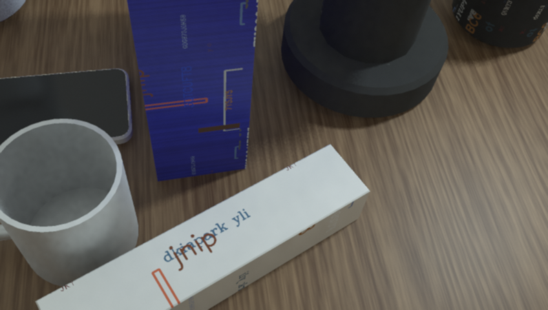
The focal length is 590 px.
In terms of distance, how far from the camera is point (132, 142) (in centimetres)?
42.4

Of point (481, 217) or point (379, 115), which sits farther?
point (379, 115)

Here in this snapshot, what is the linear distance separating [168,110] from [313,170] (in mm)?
100

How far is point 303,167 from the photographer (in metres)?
0.377

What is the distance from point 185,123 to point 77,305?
12.1 cm

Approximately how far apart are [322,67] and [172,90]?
0.458 feet

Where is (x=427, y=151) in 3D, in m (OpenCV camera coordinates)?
(0.115, -0.003, 0.440)

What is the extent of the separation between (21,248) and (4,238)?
32 mm

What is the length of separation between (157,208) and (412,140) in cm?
19.6

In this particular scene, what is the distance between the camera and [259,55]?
1.577 feet

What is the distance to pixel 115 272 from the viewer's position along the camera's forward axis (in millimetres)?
329

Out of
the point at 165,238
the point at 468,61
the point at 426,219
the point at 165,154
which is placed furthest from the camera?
the point at 468,61

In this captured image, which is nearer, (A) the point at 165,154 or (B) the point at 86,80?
(A) the point at 165,154

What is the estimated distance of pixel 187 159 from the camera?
39.2 centimetres

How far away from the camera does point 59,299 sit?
0.318m

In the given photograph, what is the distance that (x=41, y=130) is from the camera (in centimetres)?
33.6

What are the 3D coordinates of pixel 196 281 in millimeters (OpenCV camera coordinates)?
(-44, 71, 329)

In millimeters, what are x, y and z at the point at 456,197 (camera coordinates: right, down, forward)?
(131, 31, 419)

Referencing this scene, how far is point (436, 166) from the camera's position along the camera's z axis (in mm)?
433

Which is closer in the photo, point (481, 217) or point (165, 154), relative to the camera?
point (165, 154)

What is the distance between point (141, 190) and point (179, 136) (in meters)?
0.059

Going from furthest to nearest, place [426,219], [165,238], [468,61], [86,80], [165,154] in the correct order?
[468,61], [86,80], [426,219], [165,154], [165,238]

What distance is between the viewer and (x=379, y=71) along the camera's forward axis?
0.434 meters
